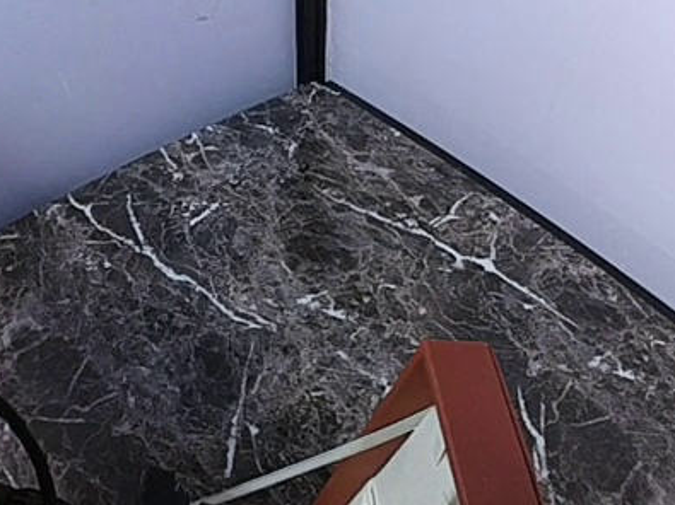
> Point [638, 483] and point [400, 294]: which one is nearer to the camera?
It's point [638, 483].
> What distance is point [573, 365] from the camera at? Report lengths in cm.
Estimated at 44.9 centimeters.
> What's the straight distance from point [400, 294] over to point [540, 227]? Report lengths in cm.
Somewhere around 17.3 centimeters.
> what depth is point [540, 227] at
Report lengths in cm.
56.3 centimeters or so.
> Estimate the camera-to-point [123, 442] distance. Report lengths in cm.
The camera is 39.6 centimeters from point [123, 442].
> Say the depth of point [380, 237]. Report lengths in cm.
54.8 centimeters, roughly.
